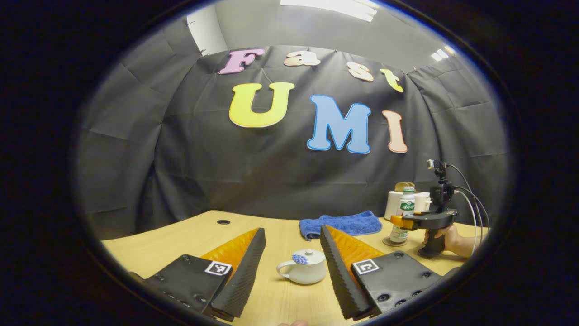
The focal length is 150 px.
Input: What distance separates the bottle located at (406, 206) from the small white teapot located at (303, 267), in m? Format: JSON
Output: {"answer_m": 0.355}
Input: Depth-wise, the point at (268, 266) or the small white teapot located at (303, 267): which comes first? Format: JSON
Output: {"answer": "small white teapot located at (303, 267)"}
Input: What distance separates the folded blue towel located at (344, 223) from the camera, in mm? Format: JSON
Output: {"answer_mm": 539}
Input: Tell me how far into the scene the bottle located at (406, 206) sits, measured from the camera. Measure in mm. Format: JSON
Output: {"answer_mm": 323}
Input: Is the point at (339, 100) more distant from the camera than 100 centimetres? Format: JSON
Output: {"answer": false}
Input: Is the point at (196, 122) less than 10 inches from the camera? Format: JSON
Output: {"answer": false}
